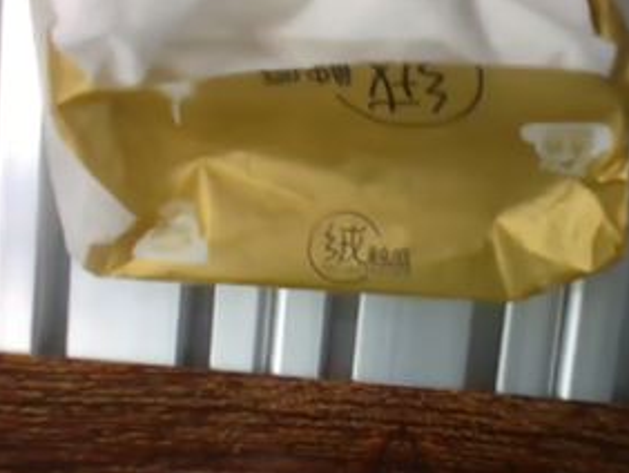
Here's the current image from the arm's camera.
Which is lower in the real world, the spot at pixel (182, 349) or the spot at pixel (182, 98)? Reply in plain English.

The one that's lower is the spot at pixel (182, 349).

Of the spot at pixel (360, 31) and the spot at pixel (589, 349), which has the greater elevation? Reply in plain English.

Of the spot at pixel (360, 31) and the spot at pixel (589, 349), the spot at pixel (360, 31) is higher.

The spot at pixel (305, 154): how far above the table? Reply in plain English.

Measured up from the table, the spot at pixel (305, 154) is at 3.7 centimeters.

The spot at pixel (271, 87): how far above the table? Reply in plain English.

Measured up from the table, the spot at pixel (271, 87) is at 5.7 centimeters.

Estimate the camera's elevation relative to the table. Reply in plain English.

The camera is 27.2 centimeters above the table.

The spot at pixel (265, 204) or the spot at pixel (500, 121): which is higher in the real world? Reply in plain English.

The one that's higher is the spot at pixel (500, 121).

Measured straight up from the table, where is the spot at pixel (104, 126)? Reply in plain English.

Measured up from the table, the spot at pixel (104, 126) is at 4.7 centimeters.

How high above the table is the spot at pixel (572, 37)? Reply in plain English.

The spot at pixel (572, 37) is 6.0 centimeters above the table.

